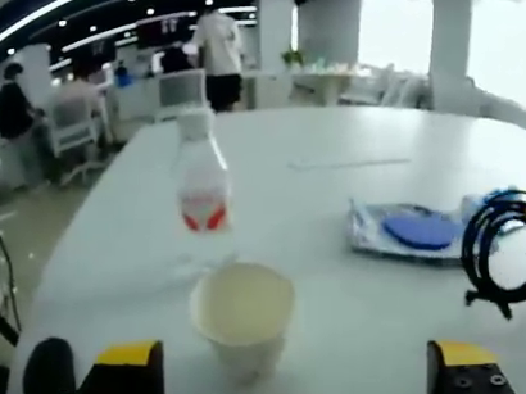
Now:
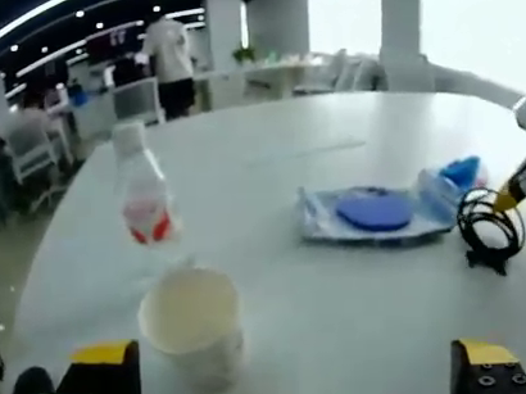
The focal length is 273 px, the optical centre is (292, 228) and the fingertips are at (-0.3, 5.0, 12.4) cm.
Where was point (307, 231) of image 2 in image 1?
[354, 241]
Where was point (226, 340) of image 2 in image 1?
[279, 337]
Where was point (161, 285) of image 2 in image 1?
[216, 273]
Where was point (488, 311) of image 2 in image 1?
[515, 339]
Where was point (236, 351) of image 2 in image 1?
[279, 348]
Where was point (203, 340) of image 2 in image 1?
[258, 334]
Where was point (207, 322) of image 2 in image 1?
[260, 316]
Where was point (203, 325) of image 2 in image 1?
[258, 319]
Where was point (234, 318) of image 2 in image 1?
[289, 316]
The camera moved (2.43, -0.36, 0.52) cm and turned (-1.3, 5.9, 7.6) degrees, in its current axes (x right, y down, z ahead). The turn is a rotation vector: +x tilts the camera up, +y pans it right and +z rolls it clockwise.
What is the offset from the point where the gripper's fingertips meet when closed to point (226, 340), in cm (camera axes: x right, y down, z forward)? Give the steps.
Match in image 1: (279, 337)
Lens distortion: too large to triangulate
Estimated depth ≈ 15.5 cm
Right of the camera ≈ -4.1 cm
Down from the camera ≈ 6.9 cm
Offset = (right, down, depth) − fingertips = (-4.1, 6.9, 15.5) − (-0.3, 5.0, 12.4) = (-3.8, 1.9, 3.1) cm
Between the fingers? no
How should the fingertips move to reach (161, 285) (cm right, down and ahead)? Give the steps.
Match in image 1: (216, 273)
Lens distortion: too large to triangulate
Estimated depth ≈ 17.9 cm
Right of the camera ≈ -9.6 cm
Down from the camera ≈ 4.1 cm
Offset = (right, down, depth) − fingertips = (-9.6, 4.1, 17.9) − (-0.3, 5.0, 12.4) = (-9.3, -0.9, 5.5) cm
Between the fingers? no
